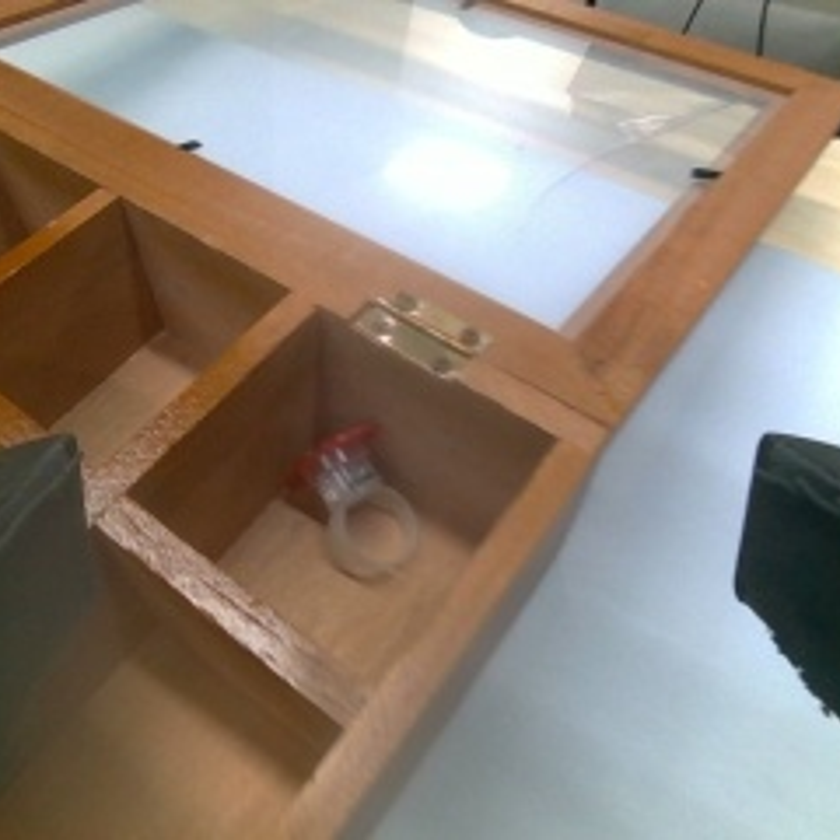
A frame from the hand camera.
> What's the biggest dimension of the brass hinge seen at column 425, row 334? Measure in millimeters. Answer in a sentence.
The physical length of the brass hinge seen at column 425, row 334 comes to roughly 25 millimeters.
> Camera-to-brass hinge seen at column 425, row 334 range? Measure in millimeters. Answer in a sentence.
From the lens, the brass hinge seen at column 425, row 334 is about 155 millimeters away.
